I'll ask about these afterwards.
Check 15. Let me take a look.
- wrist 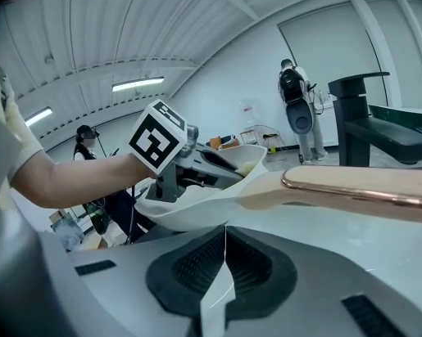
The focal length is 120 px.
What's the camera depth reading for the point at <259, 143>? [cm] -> About 243 cm.
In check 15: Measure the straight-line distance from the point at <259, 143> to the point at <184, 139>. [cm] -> Somewhere around 255 cm.
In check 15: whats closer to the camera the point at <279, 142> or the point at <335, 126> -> It's the point at <335, 126>.
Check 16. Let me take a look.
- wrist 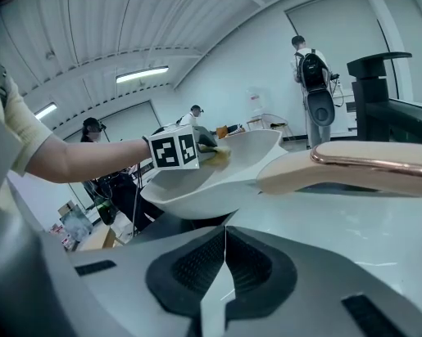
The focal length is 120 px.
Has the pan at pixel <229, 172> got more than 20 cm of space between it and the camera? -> Yes
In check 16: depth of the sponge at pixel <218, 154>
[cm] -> Roughly 38 cm from the viewpoint.
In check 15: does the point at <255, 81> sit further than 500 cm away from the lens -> No
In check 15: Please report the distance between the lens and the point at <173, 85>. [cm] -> Around 379 cm.
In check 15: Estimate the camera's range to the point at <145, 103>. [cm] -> About 389 cm from the camera.
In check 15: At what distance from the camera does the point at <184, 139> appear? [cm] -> Roughly 15 cm from the viewpoint.
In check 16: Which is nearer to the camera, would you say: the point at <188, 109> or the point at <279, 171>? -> Closer: the point at <279, 171>
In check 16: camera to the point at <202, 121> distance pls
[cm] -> Looks like 405 cm.
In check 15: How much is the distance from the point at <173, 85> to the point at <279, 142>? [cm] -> About 391 cm.
